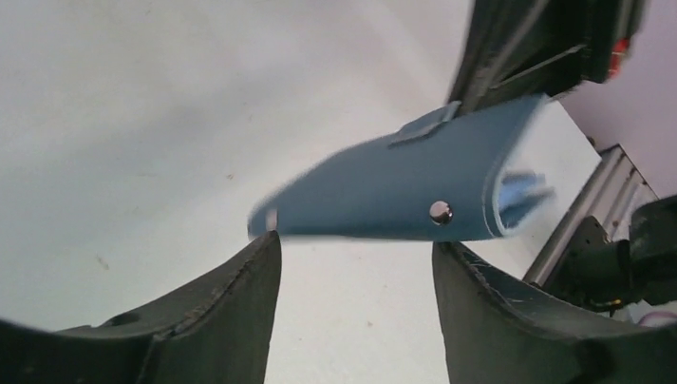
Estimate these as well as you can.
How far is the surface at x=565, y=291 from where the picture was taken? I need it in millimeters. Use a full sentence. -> Looking through the camera, the surface at x=565, y=291 is about 440 mm away.
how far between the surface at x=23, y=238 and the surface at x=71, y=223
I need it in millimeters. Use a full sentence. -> The real-world distance between the surface at x=23, y=238 and the surface at x=71, y=223 is approximately 25 mm.
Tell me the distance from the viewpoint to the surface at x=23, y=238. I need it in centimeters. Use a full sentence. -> From where the picture was taken, the surface at x=23, y=238 is about 25.0 cm away.
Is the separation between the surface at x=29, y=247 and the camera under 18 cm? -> No
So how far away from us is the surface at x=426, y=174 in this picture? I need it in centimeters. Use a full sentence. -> Measured from the camera, the surface at x=426, y=174 is 12.2 cm away.
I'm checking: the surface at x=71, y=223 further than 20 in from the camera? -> No
